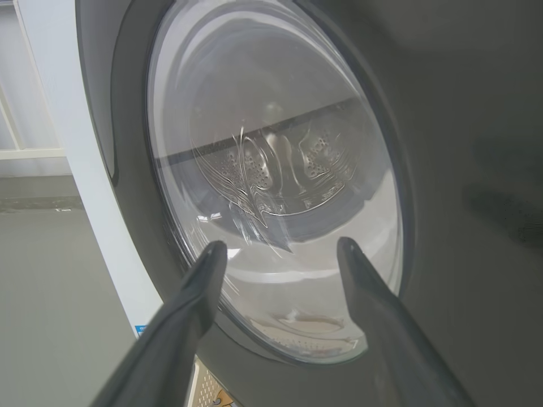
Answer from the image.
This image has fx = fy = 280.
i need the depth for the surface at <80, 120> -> 13.7 inches.
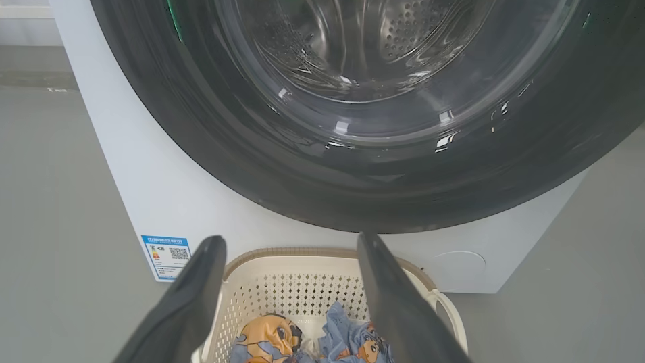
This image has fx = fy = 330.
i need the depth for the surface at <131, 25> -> 10.1 inches.
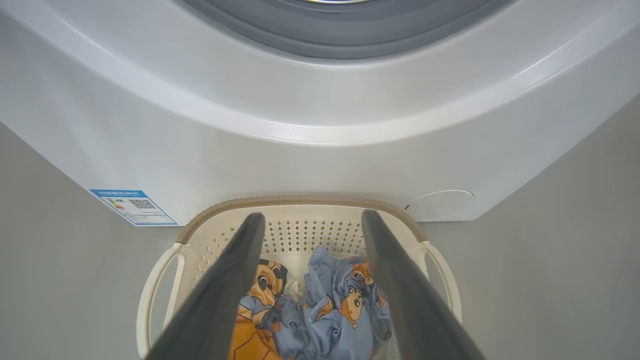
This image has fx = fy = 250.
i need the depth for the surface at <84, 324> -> 12.5 inches.
